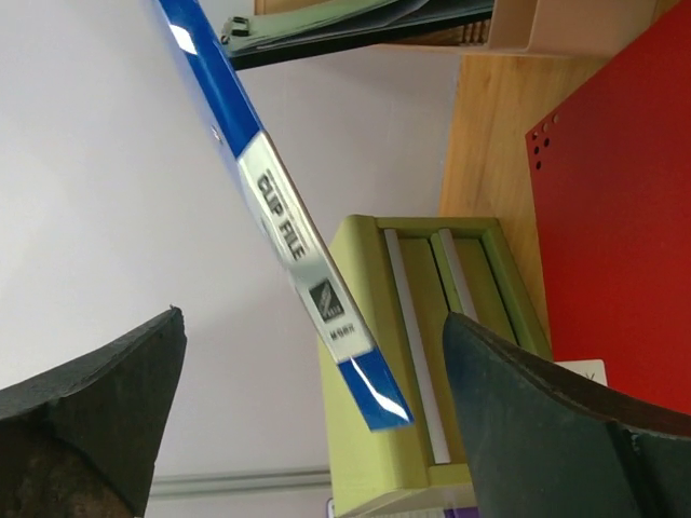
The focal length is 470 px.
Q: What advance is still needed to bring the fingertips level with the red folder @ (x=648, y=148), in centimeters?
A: 17 cm
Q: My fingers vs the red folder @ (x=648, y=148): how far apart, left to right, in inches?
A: right by 9 in
